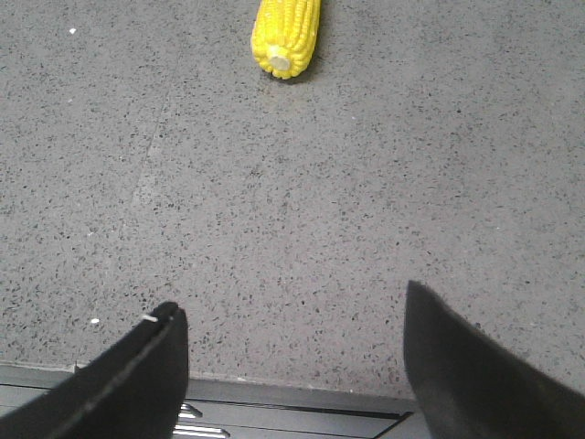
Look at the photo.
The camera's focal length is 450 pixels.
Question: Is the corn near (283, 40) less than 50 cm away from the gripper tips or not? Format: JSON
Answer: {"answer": true}

